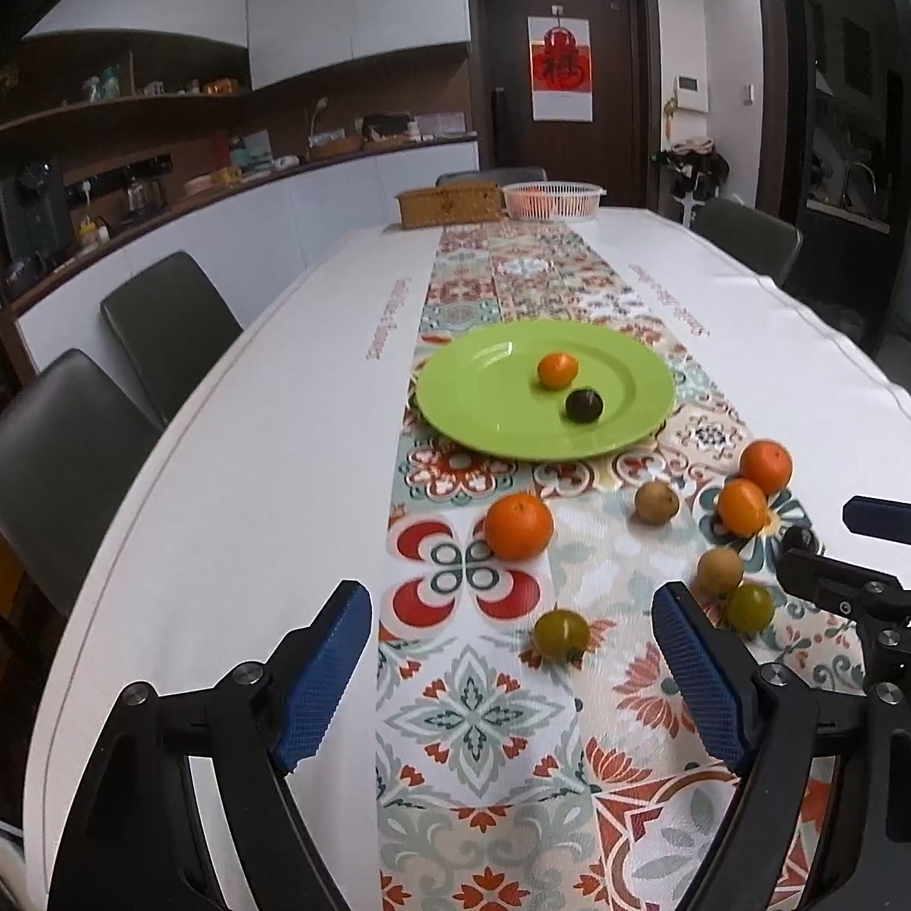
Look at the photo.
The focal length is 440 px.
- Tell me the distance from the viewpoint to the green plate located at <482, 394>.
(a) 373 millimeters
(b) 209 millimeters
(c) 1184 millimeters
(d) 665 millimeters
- a
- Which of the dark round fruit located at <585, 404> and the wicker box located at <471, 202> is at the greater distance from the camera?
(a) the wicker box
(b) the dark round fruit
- a
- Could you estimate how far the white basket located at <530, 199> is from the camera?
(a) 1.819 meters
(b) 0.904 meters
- b
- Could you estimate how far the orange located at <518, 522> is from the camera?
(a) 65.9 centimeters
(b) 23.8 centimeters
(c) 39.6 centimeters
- b
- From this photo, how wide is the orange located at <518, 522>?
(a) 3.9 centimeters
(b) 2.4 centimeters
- a
